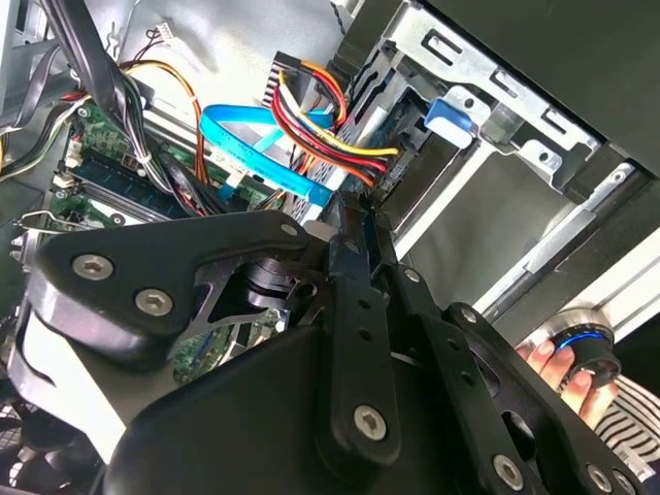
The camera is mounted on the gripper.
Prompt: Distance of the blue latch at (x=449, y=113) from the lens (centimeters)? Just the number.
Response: 14.0

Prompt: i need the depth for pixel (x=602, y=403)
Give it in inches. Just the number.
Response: 15.5

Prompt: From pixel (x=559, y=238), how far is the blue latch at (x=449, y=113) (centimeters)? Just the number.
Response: 6.4

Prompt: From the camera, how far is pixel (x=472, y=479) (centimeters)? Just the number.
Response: 6.3

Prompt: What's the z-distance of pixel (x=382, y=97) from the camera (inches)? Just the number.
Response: 6.2

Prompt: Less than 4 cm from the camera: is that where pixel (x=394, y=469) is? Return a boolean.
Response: false

